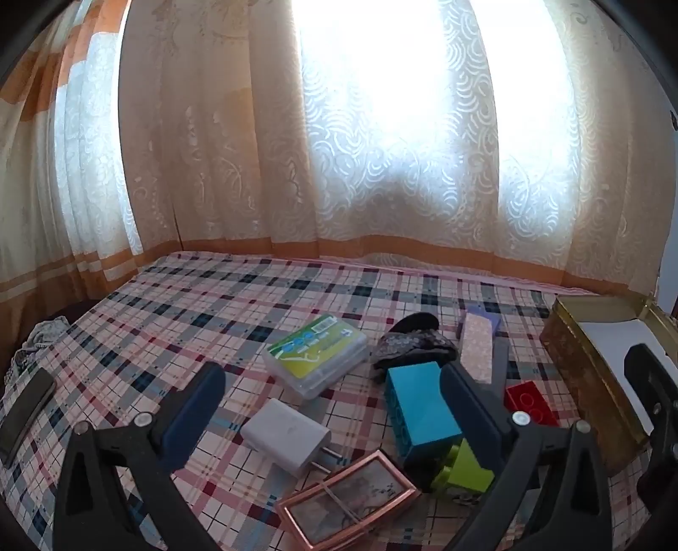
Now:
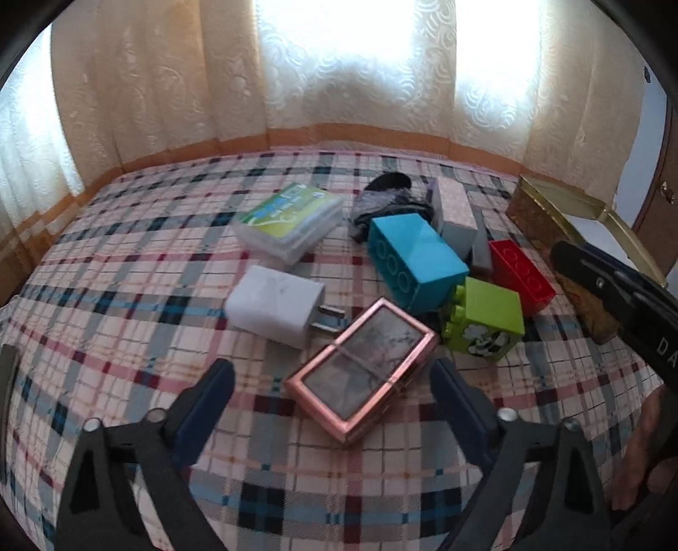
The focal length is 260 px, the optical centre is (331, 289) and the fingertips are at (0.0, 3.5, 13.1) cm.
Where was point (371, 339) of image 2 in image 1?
[356, 486]
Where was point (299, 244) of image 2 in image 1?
[318, 384]
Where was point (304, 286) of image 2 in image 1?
[310, 429]
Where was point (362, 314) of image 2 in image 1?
[356, 462]
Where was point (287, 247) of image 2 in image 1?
[305, 387]
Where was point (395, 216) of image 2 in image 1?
[412, 366]
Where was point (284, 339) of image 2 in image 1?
[286, 468]
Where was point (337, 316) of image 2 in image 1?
[336, 458]
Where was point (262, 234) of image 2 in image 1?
[286, 370]
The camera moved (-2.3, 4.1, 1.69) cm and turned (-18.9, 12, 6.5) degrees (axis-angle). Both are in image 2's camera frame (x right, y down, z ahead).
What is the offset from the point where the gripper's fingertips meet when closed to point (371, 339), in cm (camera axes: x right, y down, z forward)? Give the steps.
Match in image 1: (356, 486)
Lens distortion: too large to triangulate
Depth ≈ 12.6 cm
Right of the camera = (x − centre x) × depth / focal length = (371 − 331) × 12.6 / 260 = 1.9 cm
Down from the camera = (y − centre y) × depth / focal length = (339 − 289) × 12.6 / 260 = 2.4 cm
From the fingertips = (right, down, depth) − fingertips = (1.9, 2.4, 12.6) − (0.0, 3.5, 13.1) = (1.9, -1.1, -0.5) cm
Between the fingers? maybe
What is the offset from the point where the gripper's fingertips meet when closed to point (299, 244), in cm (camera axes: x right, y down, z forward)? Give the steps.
Match in image 1: (318, 384)
Lens distortion: too large to triangulate
Depth ≈ 17.0 cm
Right of the camera = (x − centre x) × depth / focal length = (299 − 331) × 17.0 / 260 = -2.1 cm
Down from the camera = (y − centre y) × depth / focal length = (244 − 289) × 17.0 / 260 = -2.9 cm
From the fingertips = (right, down, depth) − fingertips = (-2.1, -2.9, 17.0) − (0.0, 3.5, 13.1) = (-2.1, -6.4, 3.9) cm
Between the fingers? no
